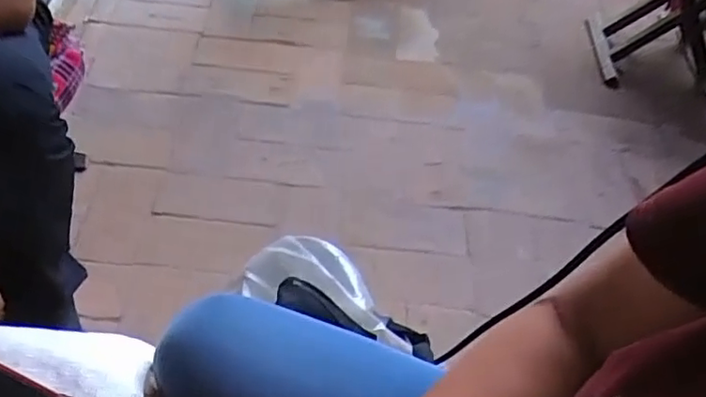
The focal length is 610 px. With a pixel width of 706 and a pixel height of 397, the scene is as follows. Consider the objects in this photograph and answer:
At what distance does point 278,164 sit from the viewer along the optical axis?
3.950ft

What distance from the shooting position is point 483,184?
49.35 inches

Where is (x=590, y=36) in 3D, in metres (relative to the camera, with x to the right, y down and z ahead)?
(0.553, -0.381, 1.593)

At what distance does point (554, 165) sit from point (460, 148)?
181mm

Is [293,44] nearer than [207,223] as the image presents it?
No

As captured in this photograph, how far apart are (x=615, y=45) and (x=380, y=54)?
535mm

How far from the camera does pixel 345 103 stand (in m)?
1.329

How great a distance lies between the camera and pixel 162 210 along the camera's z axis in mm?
1080

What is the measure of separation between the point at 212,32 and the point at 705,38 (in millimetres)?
1095

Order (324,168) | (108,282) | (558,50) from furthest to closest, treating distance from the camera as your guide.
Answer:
(558,50) → (324,168) → (108,282)

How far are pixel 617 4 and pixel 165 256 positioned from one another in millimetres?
1379

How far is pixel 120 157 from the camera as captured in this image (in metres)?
1.127

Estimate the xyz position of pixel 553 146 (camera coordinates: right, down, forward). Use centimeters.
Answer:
(39.7, -10.1, 132.8)

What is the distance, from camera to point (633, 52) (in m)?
1.505

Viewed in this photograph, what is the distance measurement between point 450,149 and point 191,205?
0.538 m

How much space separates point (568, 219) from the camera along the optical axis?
1.205 metres

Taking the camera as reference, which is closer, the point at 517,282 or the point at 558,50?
the point at 517,282

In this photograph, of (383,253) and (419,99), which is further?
(419,99)

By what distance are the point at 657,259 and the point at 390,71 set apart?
1.179 meters

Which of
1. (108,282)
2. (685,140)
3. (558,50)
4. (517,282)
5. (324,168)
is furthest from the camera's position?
(558,50)

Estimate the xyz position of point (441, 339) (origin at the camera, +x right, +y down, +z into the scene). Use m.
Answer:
(0.138, 0.227, 0.999)

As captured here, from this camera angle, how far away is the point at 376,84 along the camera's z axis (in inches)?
54.96

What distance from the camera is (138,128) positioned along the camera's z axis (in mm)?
1196
